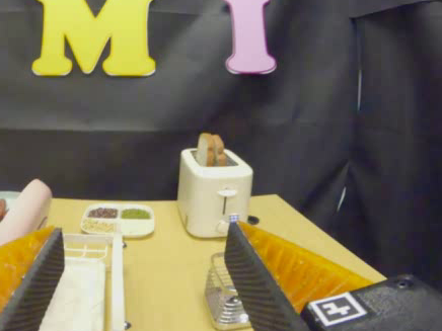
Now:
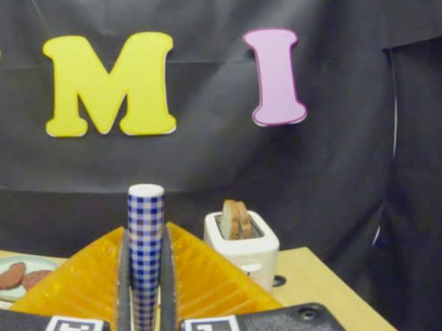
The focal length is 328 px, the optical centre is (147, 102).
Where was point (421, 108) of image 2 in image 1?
[385, 69]
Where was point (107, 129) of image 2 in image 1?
[91, 68]
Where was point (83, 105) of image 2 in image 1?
[69, 46]
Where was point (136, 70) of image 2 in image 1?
[120, 15]
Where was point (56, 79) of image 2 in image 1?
[45, 21]
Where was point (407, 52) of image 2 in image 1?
[372, 20]
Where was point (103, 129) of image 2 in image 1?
[87, 68]
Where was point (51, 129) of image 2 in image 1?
[36, 67]
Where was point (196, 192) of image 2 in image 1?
[171, 133]
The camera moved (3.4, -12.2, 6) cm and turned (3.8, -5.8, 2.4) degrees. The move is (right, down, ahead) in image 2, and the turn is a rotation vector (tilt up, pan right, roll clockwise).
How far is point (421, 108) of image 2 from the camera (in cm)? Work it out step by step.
Match in image 1: (385, 69)
Lens distortion: too large to triangulate
Depth by eye ≈ 69.1 cm
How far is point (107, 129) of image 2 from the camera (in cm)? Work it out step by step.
Match in image 1: (91, 68)
Lens distortion: too large to triangulate
Depth by eye ≈ 86.4 cm
